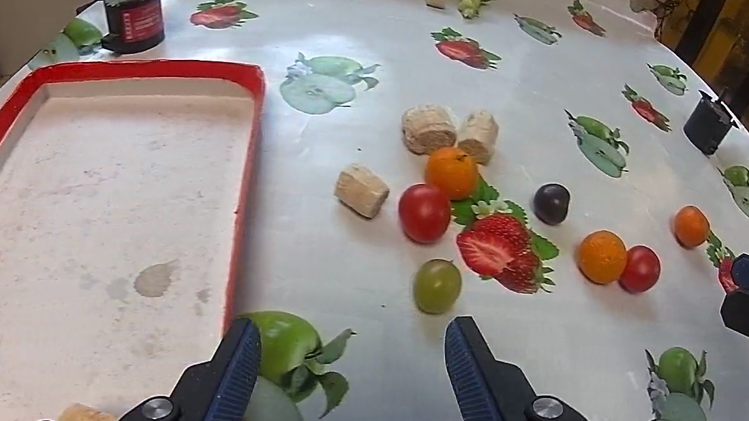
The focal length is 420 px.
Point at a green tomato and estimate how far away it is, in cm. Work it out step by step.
Pixel: (435, 289)
Opposite edges: (437, 259), (437, 314)
Apparent size = 314 - 259 = 55 px
True size ~ 2.8 cm
Depth = focal length * true size / apparent size = 420 * 2.8 / 55 = 21.4 cm
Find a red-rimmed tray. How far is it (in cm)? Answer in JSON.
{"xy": [83, 169], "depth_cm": 24.0}
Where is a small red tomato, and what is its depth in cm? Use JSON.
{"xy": [639, 276], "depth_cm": 23.0}
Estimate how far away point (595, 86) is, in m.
0.436
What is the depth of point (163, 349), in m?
0.180
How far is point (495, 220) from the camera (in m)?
0.267
